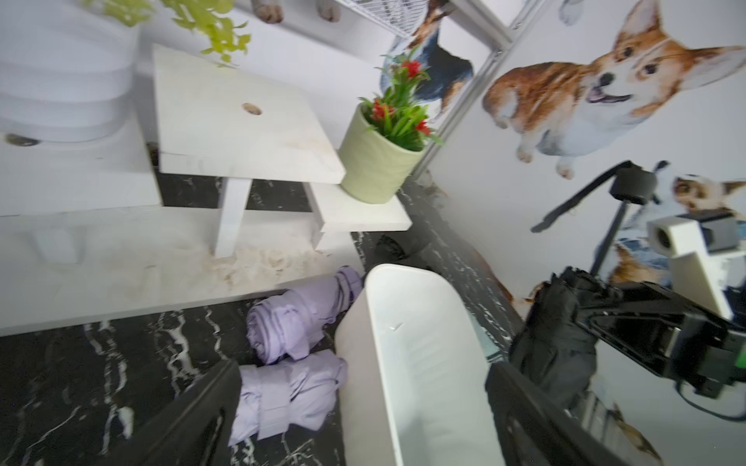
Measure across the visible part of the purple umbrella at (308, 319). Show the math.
Physical size: about 8.5 cm
Edges: (295, 286), (318, 342)
Apparent size = sqrt((318 - 295)^2 + (342 - 286)^2) = 61 px
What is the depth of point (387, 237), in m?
0.595
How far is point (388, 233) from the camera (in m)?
0.617
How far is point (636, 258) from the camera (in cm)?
54.9
